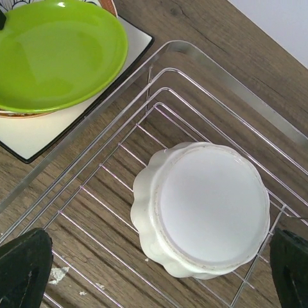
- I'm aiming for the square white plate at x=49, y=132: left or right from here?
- It's left for the square white plate at x=49, y=132.
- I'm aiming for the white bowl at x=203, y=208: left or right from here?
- It's right for the white bowl at x=203, y=208.
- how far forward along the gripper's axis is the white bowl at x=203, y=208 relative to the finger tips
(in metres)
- 0.107 metres ahead.
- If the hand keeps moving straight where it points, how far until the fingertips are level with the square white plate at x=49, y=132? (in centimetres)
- Close to 17.1 centimetres.
